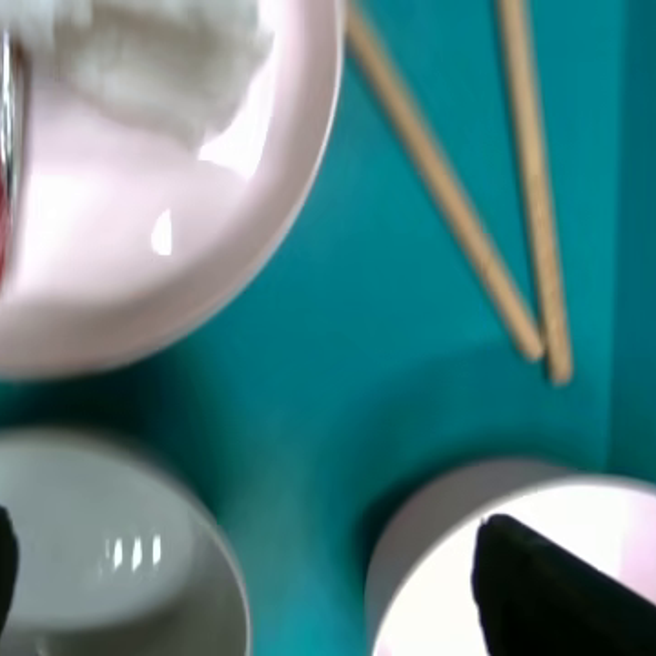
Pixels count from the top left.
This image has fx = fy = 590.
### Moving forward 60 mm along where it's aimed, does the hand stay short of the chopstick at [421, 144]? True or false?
True

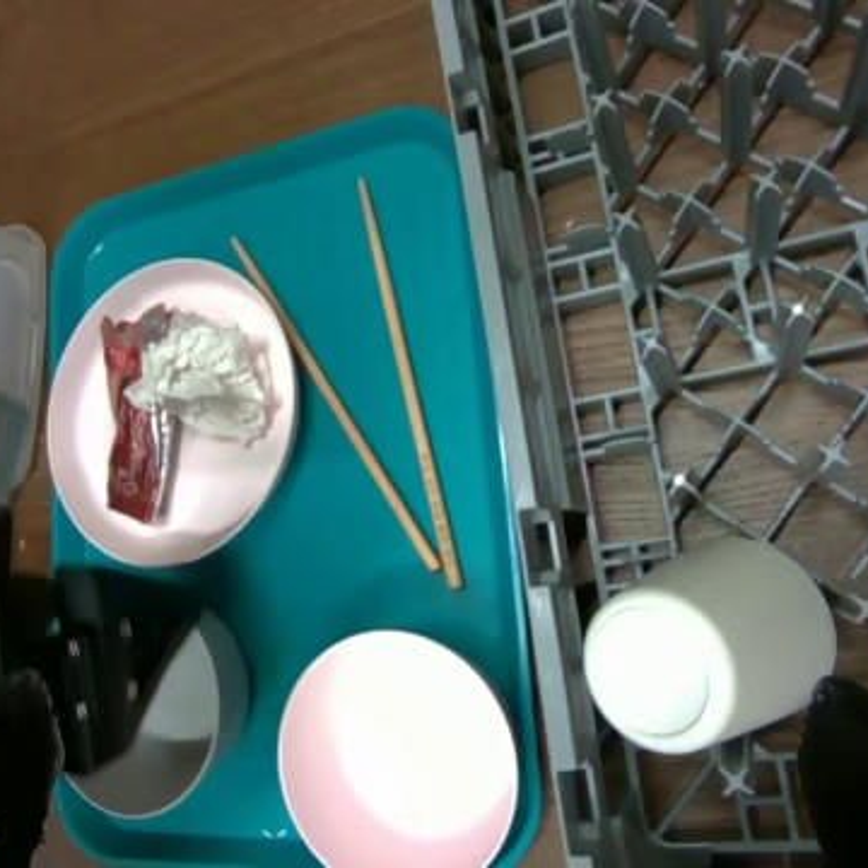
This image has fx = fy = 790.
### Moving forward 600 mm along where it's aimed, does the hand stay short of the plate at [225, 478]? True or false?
False

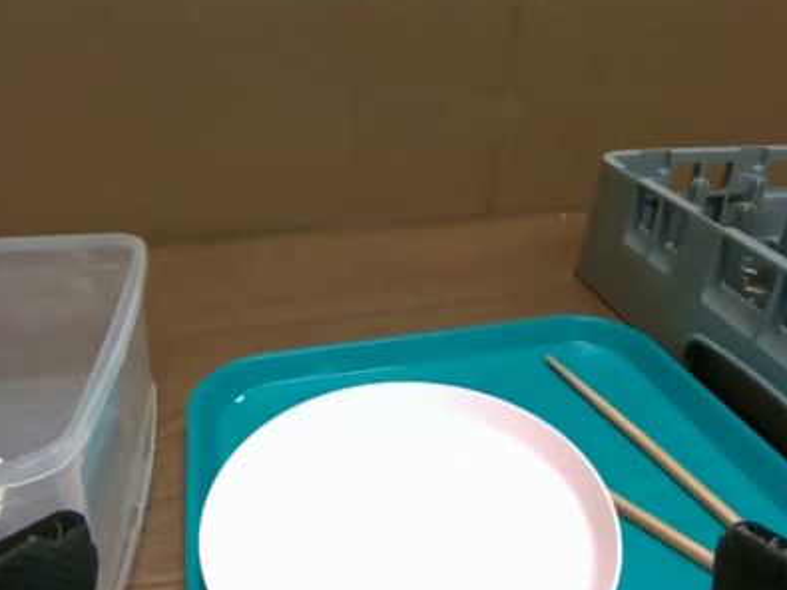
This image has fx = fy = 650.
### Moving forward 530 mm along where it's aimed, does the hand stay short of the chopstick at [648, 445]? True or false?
False

